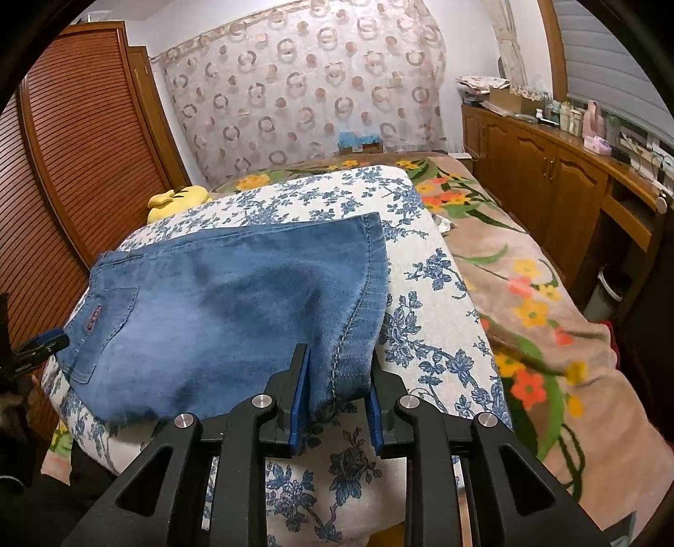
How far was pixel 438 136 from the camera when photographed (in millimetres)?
1703

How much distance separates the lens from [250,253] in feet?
0.79

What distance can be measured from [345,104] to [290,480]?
2129mm

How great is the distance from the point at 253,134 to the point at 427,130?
1.38m

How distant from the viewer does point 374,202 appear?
34.5 cm

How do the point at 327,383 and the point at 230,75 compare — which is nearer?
the point at 327,383

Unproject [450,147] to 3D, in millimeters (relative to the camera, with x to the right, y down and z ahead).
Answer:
(932, -1158, 1770)

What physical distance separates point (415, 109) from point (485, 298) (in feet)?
5.85

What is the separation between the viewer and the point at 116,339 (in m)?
0.18

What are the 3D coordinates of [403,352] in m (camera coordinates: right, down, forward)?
(0.049, 0.045, 0.184)

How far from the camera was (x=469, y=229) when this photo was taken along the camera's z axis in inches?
26.48

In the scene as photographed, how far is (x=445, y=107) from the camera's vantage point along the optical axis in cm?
155.3

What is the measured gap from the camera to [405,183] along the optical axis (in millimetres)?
373

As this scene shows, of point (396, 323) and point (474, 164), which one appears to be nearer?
point (396, 323)

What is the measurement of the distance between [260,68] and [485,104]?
163.1 cm

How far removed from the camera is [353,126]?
5.724 feet

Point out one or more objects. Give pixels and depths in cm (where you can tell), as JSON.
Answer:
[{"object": "floral bedspread", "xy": [527, 295], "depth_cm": 45.7}, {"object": "wooden cabinet", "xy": [548, 181], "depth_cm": 87.9}, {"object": "pants", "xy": [236, 312], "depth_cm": 19.4}, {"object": "wooden slatted wardrobe", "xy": [84, 147]}]

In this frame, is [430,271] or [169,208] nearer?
[430,271]
